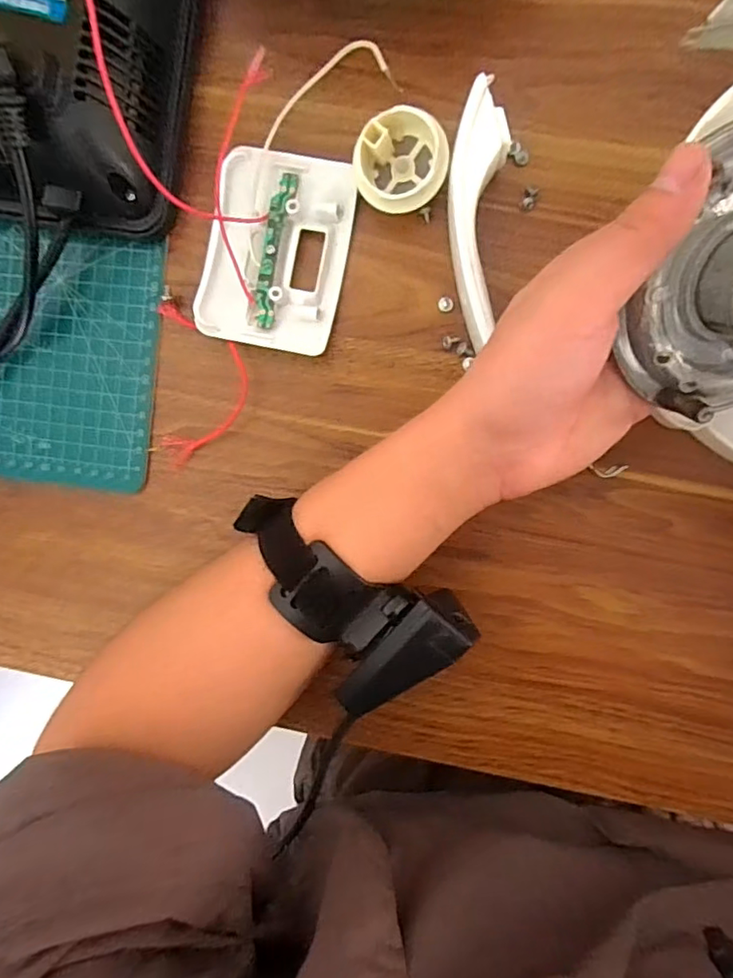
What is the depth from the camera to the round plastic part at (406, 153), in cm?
28.3
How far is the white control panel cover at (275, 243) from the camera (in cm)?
29.5
